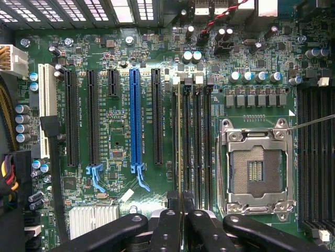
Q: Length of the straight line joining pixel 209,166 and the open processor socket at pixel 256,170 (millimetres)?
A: 46
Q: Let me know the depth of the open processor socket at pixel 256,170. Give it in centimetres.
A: 20
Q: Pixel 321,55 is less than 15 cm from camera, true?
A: No.
